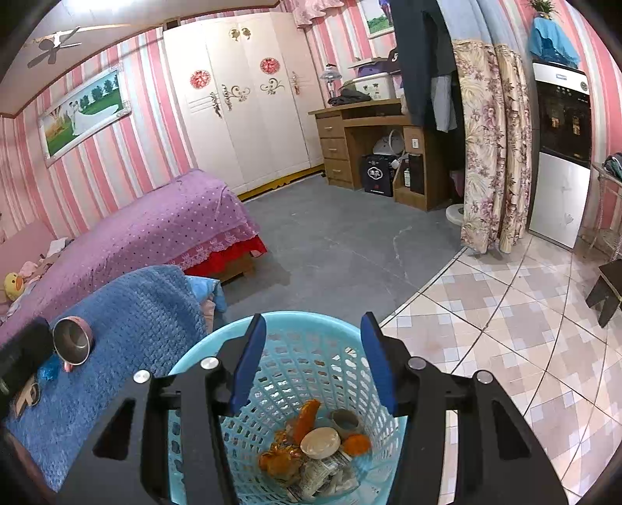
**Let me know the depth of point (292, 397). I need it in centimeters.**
Estimated at 31.5cm.

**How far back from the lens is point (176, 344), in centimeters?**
Maybe 31.1cm.

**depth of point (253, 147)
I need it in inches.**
That's 86.8in.

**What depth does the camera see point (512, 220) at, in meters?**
I'd estimate 0.733m.

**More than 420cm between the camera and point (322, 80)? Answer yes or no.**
No

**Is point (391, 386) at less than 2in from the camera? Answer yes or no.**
No

